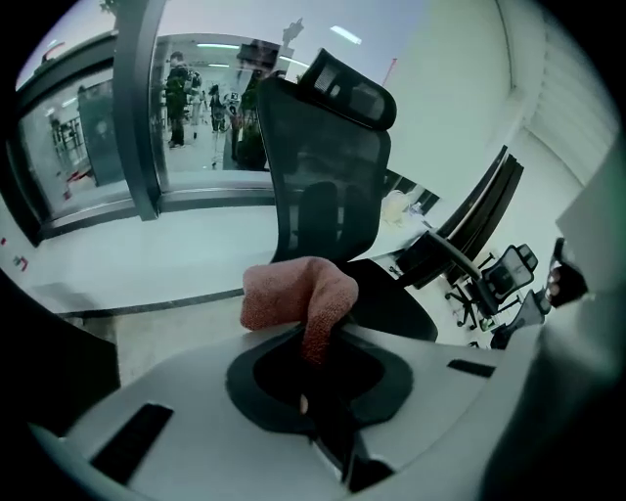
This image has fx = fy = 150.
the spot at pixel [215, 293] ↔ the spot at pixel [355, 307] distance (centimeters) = 67.3
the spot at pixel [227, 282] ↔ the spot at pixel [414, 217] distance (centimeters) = 190.5
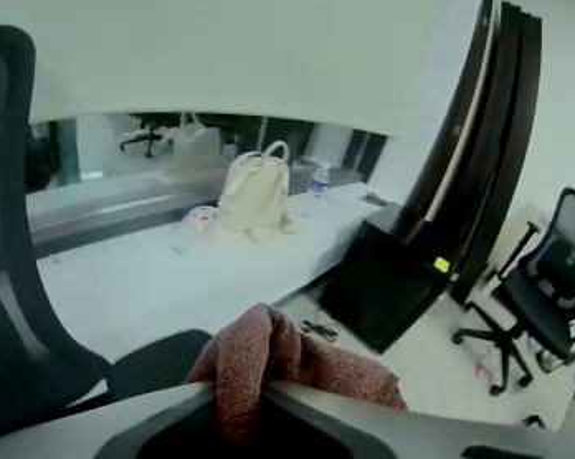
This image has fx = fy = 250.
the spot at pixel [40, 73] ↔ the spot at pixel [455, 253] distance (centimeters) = 132.7
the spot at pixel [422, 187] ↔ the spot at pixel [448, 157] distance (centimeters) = 24.6
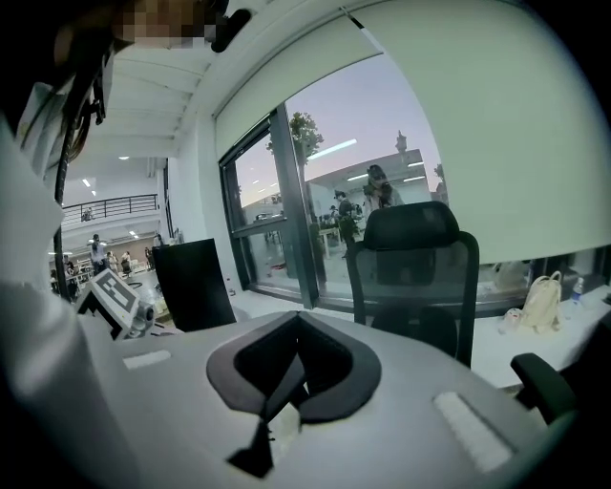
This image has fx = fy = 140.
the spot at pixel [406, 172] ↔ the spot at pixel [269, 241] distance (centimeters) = 116.4
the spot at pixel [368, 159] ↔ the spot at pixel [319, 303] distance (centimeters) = 99.3
